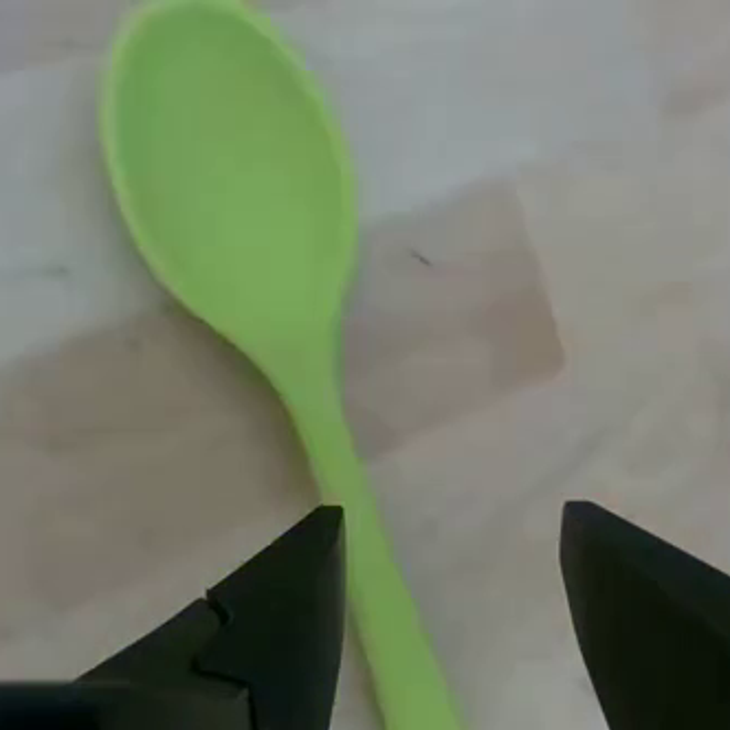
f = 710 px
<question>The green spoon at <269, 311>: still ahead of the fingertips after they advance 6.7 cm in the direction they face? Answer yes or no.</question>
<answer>no</answer>
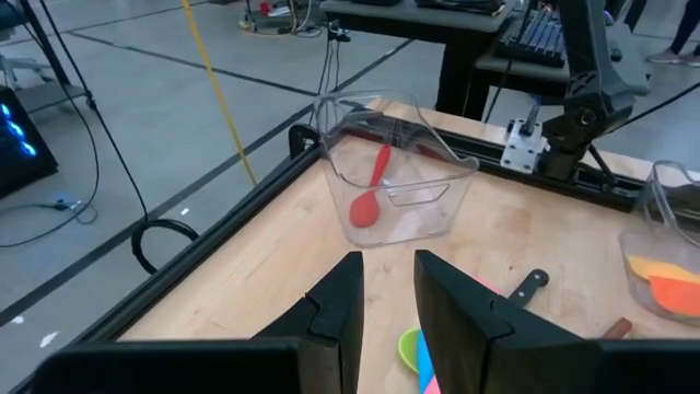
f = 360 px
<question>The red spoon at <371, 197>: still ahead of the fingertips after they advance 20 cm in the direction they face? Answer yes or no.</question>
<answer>yes</answer>
